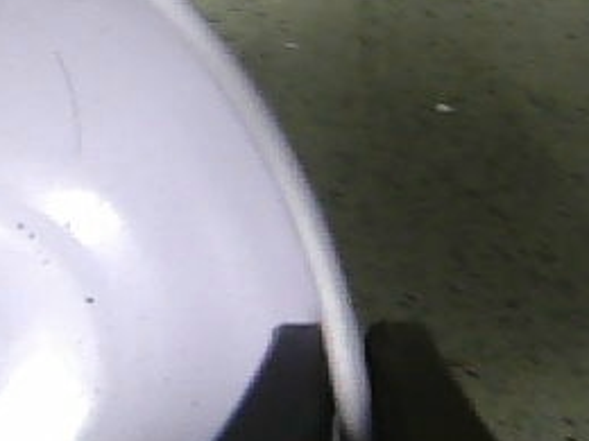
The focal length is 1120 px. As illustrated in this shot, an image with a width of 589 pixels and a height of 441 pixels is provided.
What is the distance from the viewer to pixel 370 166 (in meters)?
0.349

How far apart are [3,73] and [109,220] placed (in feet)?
0.078

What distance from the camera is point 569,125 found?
0.345 meters

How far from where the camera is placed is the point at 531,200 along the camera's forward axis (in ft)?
1.117

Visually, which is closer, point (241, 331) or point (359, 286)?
point (241, 331)

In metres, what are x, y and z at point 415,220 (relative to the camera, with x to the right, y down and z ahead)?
(0.037, 0.000, 0.343)

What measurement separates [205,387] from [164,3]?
0.166ft

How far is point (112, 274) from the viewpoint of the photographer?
0.156m

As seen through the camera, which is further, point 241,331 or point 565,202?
point 565,202

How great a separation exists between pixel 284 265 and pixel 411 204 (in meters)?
0.211

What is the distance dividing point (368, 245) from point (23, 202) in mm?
195

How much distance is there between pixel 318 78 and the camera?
0.359 m

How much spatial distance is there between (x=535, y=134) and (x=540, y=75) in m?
0.020

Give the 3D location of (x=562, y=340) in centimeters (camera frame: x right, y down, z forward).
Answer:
(7.8, 3.5, 32.9)

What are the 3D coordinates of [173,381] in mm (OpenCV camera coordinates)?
(-16, 21, 151)

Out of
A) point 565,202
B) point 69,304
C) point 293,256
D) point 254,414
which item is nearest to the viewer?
point 254,414

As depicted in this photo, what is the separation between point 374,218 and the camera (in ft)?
1.131

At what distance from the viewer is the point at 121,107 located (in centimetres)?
14.5

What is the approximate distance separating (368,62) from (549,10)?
61mm

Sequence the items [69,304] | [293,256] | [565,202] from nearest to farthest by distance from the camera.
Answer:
[293,256] → [69,304] → [565,202]

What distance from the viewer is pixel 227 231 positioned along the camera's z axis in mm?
144

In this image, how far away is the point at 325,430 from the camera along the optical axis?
0.096m

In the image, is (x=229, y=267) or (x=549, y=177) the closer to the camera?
(x=229, y=267)
